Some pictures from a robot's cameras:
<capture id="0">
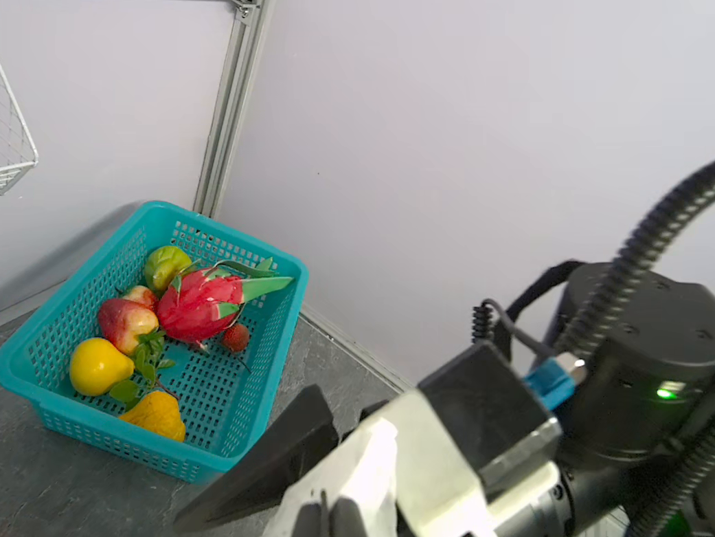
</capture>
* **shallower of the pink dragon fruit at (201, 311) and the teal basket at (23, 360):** the teal basket
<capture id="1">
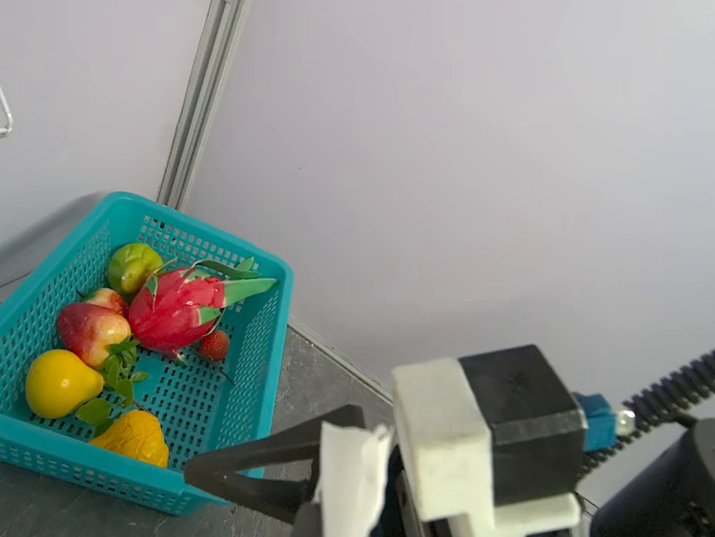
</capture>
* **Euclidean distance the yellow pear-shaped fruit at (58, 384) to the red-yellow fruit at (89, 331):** 5.7 centimetres
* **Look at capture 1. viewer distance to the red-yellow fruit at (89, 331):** 47.6 centimetres
